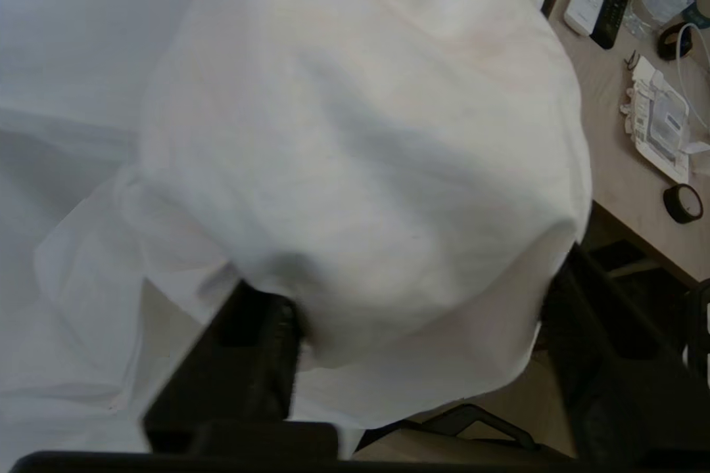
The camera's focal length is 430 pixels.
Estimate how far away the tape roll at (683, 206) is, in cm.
59.5
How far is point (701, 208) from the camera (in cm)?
59.5
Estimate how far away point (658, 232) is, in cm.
56.7
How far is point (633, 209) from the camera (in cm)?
56.1
